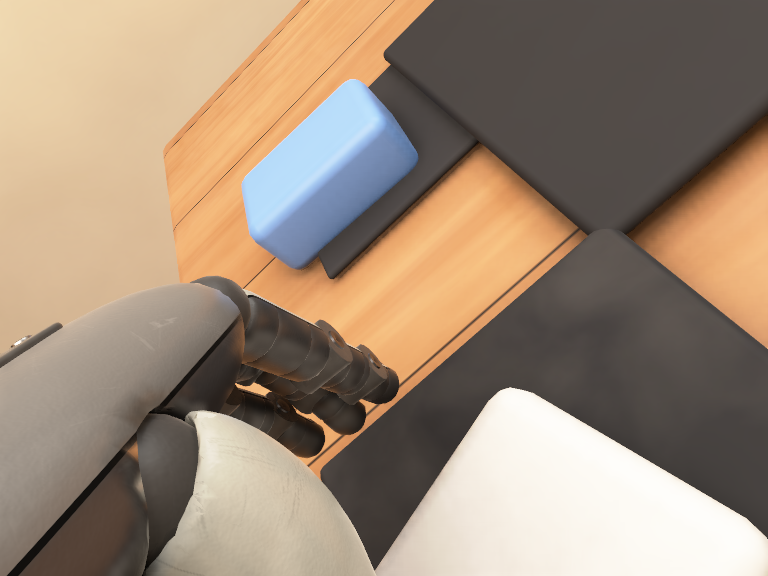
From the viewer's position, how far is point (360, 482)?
21.6cm

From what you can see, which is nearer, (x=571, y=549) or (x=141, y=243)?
(x=571, y=549)

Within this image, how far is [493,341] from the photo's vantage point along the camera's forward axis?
21.1cm

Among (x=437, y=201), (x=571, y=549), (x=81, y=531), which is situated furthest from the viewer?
(x=437, y=201)

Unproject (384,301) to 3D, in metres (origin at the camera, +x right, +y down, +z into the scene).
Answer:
(0.000, 0.006, 0.279)

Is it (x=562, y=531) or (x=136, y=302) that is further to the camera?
(x=562, y=531)

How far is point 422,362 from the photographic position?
0.246 metres

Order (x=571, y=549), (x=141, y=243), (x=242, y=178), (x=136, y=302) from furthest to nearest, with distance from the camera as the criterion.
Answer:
(x=141, y=243) → (x=242, y=178) → (x=571, y=549) → (x=136, y=302)

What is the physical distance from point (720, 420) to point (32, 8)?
71.1 cm

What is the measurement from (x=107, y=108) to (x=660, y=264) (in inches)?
26.47

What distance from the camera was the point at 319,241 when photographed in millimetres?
319

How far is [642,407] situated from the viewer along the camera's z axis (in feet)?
0.550

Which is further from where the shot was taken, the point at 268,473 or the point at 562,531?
the point at 562,531

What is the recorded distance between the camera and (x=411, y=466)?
20.6 centimetres

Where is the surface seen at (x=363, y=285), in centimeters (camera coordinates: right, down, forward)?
(-1.0, -0.1, 29.5)

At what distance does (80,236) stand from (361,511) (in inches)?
26.98

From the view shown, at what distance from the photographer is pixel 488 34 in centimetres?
31.1

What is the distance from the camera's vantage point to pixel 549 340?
19.7 cm

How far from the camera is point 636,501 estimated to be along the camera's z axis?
122 millimetres

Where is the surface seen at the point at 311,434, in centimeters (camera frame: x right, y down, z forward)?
(-2.1, 4.3, 18.3)

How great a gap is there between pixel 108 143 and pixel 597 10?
2.009 feet

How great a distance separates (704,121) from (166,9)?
0.618m
